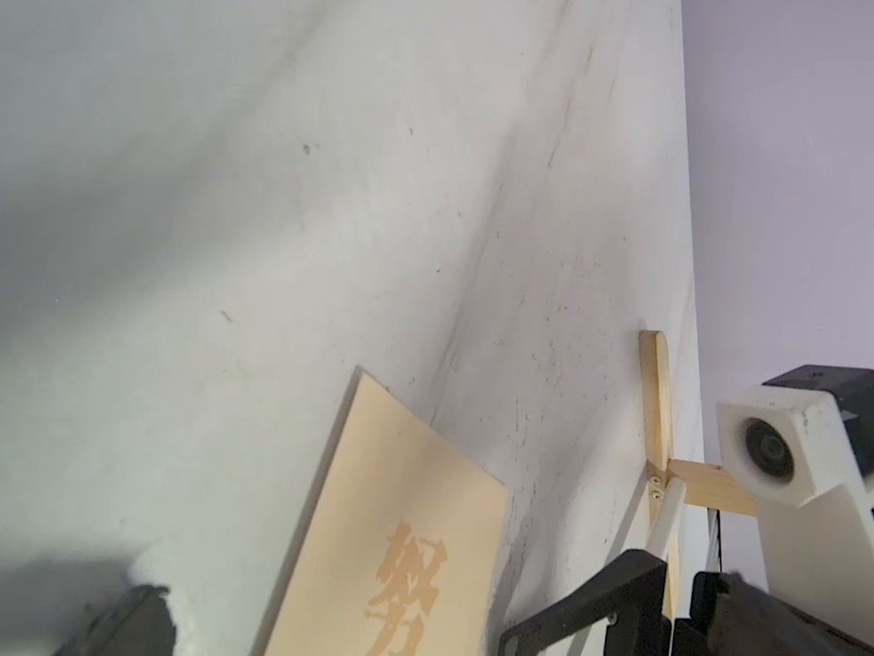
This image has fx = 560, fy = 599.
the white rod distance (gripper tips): 310 mm.
